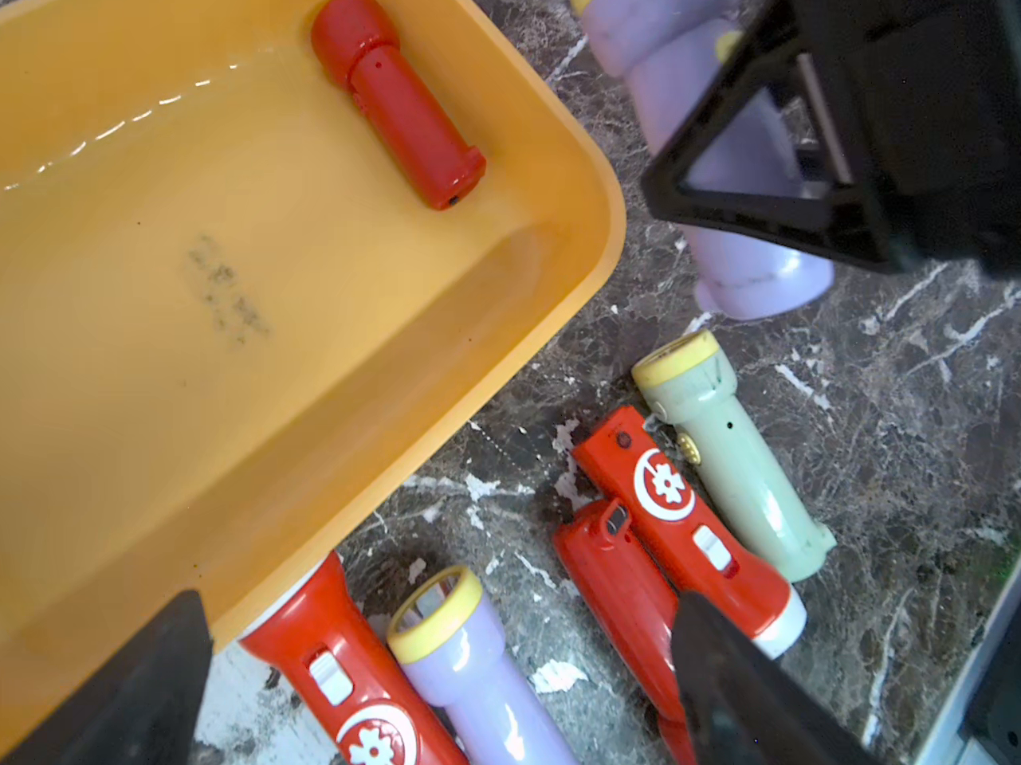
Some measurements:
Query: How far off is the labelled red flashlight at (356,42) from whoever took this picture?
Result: Approximately 0.297 m.
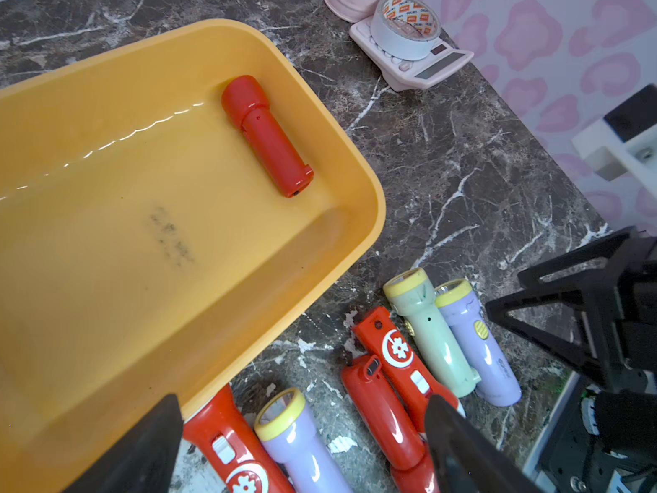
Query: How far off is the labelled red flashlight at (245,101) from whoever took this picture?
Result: Approximately 0.288 m.
